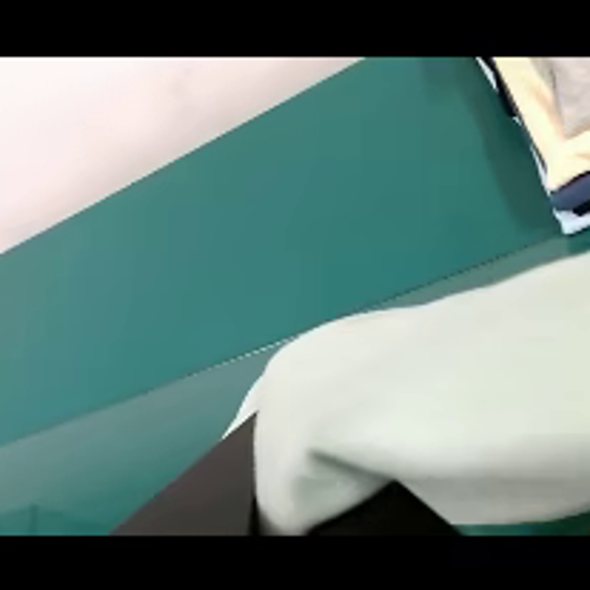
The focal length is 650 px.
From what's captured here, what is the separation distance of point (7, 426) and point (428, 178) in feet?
1.891

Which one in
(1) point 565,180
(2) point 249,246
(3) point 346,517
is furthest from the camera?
(2) point 249,246

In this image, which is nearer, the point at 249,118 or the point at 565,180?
the point at 565,180

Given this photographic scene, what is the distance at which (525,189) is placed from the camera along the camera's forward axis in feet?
2.034

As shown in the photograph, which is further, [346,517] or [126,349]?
[126,349]

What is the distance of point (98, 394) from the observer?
0.741 meters

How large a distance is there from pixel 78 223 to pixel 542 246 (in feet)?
2.003

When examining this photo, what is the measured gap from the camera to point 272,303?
0.691m

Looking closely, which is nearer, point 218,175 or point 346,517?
point 346,517

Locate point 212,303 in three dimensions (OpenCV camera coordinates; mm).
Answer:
(-93, 10, 728)

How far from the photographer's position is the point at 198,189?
2.700ft

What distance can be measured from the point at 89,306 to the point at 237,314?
0.229m

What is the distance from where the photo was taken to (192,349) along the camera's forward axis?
27.97 inches

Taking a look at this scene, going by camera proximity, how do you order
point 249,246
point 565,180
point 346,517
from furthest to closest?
point 249,246 → point 565,180 → point 346,517

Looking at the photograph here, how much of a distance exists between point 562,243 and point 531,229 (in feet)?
0.106

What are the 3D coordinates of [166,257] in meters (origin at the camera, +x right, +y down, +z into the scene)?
(-0.157, -0.045, 0.793)

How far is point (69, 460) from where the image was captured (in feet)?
2.246

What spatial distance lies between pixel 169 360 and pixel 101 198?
1.037ft

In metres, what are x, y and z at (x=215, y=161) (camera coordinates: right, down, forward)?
(-0.101, -0.169, 0.832)

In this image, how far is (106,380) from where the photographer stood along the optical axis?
74.6cm

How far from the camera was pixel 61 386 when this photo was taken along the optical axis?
0.774 m

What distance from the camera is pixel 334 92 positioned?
79.0cm

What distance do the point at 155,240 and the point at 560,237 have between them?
1.526 ft
